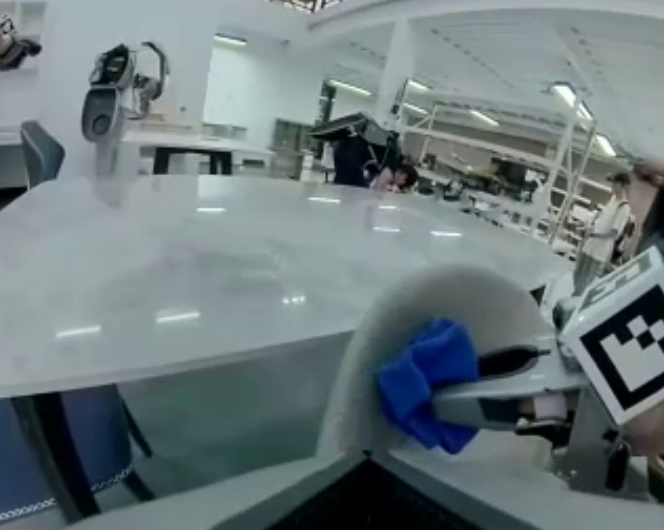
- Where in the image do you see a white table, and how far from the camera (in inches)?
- [171, 295], 9.5 inches
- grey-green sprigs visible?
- No.
